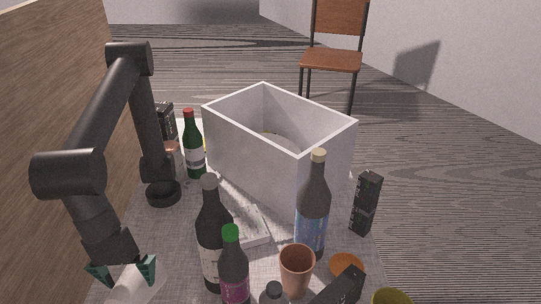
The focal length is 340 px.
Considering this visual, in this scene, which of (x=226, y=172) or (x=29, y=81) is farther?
(x=226, y=172)

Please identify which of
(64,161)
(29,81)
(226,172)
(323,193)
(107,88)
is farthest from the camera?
(226,172)

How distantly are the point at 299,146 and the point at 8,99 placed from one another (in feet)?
2.577

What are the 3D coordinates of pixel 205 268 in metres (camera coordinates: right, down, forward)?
(-0.135, 0.243, 0.707)

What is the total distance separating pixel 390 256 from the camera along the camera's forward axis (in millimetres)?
1620

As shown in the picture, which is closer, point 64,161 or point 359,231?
point 64,161

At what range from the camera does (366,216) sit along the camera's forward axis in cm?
83.6

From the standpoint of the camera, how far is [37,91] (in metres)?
0.808

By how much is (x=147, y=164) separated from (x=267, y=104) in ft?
1.515

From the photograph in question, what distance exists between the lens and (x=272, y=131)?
121.2 centimetres

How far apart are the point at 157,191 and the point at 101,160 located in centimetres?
42.1

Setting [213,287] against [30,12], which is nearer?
[213,287]

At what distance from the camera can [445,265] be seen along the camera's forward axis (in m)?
1.583

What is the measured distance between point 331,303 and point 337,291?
0.094ft

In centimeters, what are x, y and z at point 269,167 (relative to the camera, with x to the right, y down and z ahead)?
(-0.2, 4.2, 88.3)

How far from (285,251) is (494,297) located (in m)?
1.248

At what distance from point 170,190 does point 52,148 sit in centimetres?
31.3

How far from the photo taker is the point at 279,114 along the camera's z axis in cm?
115.0

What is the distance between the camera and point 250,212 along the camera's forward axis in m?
0.917

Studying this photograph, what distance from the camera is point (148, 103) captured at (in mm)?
789

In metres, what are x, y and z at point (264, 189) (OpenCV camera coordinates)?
(-0.018, 0.103, 0.944)

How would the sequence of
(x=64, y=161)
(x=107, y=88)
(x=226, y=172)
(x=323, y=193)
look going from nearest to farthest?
(x=64, y=161)
(x=107, y=88)
(x=323, y=193)
(x=226, y=172)

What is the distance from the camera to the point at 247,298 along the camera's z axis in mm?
692
